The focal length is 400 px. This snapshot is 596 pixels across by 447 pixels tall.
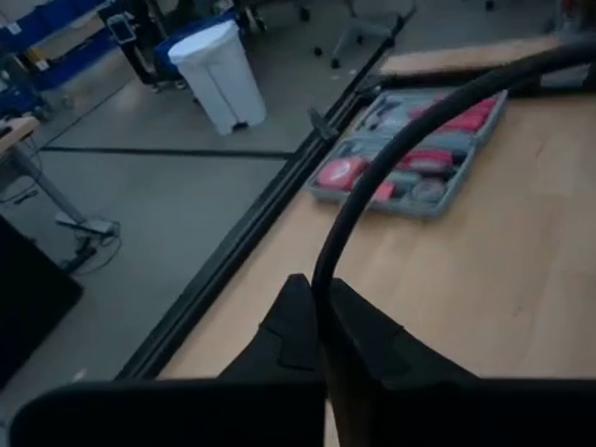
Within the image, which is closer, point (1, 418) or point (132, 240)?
point (1, 418)

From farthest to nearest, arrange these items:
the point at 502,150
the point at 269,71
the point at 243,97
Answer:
1. the point at 269,71
2. the point at 243,97
3. the point at 502,150

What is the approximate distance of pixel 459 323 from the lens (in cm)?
37.8

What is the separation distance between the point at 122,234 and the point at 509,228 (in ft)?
7.575

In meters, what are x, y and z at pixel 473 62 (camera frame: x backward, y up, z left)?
(-0.688, 0.271, -0.296)

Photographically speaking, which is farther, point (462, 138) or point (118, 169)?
point (118, 169)

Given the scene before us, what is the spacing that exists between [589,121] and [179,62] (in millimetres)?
2358

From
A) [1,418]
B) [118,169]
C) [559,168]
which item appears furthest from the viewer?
[118,169]

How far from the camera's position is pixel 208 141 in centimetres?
286.5

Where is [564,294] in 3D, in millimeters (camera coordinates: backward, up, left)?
(-362, -63, -237)

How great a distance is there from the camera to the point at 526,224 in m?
0.429

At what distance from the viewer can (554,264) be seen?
0.386m

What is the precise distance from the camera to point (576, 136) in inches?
19.45

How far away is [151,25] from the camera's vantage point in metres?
3.572

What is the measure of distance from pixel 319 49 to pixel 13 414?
309.9cm

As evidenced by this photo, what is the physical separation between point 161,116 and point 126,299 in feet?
7.280

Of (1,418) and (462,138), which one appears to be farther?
(1,418)

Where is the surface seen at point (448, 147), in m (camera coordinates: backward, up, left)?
(-0.534, 0.099, -0.197)

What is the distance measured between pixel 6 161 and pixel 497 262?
256.8 centimetres

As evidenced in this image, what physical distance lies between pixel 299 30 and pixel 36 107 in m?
3.305

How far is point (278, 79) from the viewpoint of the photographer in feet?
10.546

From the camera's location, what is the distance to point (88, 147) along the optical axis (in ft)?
12.478

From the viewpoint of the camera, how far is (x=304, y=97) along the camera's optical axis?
278.7 cm
